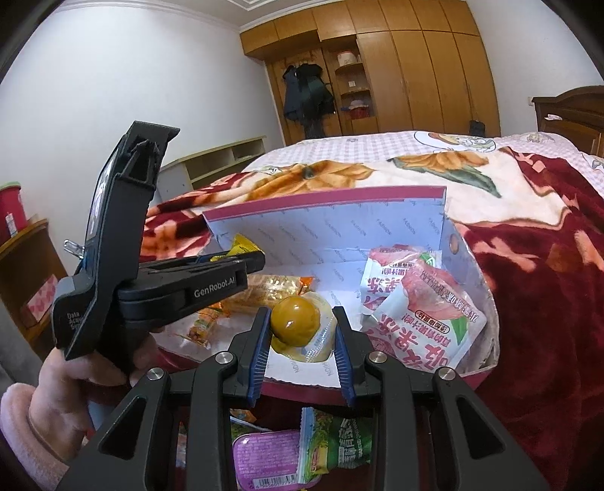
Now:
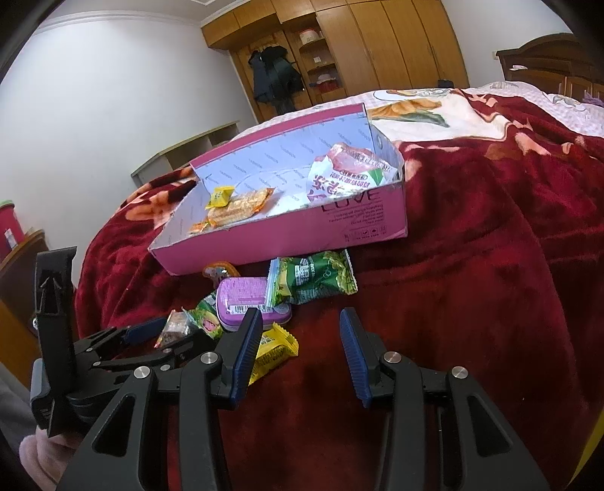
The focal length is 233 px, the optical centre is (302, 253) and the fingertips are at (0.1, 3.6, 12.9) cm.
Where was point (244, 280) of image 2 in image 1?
[266, 439]
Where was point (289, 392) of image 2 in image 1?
out of view
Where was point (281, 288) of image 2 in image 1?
[319, 469]
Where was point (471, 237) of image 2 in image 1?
[528, 410]
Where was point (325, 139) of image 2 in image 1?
[385, 223]
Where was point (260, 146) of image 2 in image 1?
[297, 214]
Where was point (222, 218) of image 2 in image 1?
[237, 307]
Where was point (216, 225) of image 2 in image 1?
[229, 314]
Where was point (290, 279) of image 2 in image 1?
[331, 460]
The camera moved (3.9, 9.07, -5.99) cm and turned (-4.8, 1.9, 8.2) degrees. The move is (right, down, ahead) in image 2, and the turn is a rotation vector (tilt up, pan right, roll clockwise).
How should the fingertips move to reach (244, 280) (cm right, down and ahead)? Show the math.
In image 1: (266, 439)
Lens distortion: too large to triangulate
Depth by eye ≈ 19.0 cm
Right of the camera ≈ -4.9 cm
Down from the camera ≈ 2.2 cm
Offset = (right, down, depth) - fingertips = (-4.9, 2.2, 19.0) - (0.1, 3.6, 12.9) = (-5.0, -1.4, 6.1) cm
If I closed now, would that point be between the fingertips? no
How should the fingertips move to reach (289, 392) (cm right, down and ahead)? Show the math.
In image 1: out of view, so can't triangulate
Depth by eye ≈ 12.0 cm
Right of the camera ≈ -0.8 cm
Down from the camera ≈ 8.2 cm
Offset = (right, down, depth) - fingertips = (-0.8, 8.2, 12.0) - (0.1, 3.6, 12.9) = (-0.9, 4.6, -0.9) cm
If I closed now, would that point be between the fingertips? no
